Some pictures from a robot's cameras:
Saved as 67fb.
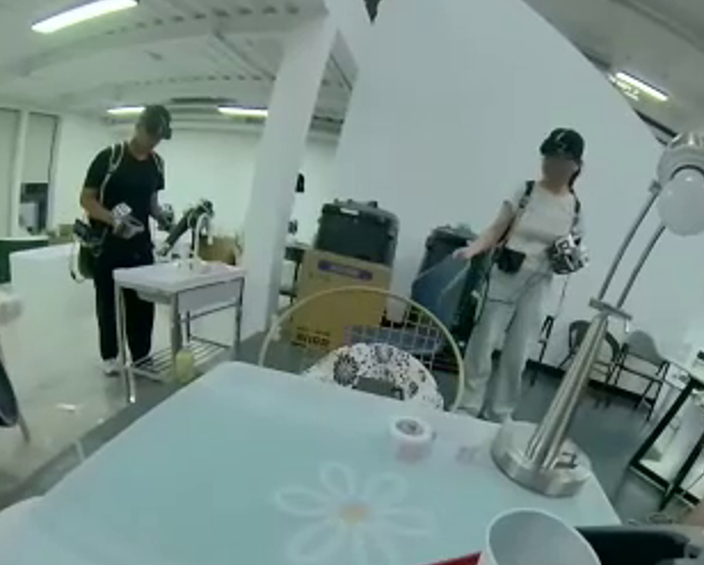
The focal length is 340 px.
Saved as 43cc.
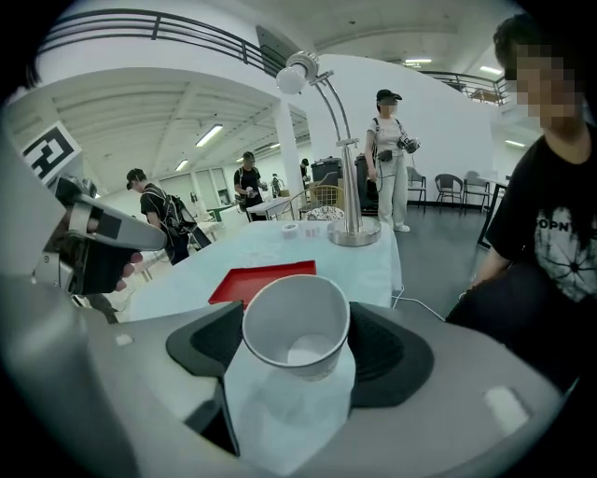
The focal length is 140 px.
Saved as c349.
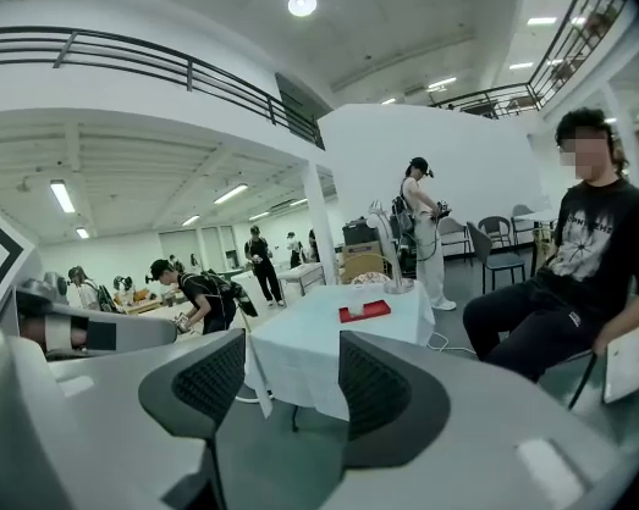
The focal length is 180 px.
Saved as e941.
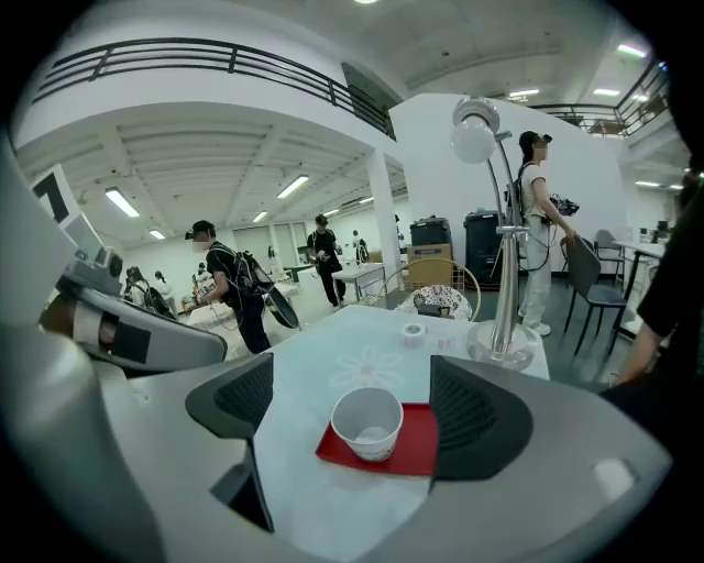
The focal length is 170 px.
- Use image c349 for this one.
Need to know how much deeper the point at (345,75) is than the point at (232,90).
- 7.7 feet
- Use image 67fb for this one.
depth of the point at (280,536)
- 0.8 feet
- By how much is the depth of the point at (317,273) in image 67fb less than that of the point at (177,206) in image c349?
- 4.3 feet
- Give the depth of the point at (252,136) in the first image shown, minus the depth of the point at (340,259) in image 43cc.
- 15.1 feet
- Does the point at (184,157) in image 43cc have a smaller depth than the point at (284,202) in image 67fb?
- No
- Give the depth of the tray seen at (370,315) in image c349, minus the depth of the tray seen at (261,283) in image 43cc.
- 1.4 feet
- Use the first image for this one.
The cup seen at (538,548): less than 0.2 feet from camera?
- No
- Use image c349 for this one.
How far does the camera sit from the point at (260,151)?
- 7.7 feet
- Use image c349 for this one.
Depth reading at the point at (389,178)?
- 10.5 feet
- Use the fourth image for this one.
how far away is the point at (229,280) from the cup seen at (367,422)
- 4.4 feet
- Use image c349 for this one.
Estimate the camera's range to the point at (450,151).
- 8.6 feet
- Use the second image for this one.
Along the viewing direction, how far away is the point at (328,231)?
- 1.3 feet
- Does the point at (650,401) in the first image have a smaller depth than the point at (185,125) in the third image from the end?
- No
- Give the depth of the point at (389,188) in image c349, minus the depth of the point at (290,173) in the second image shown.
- 2.4 feet
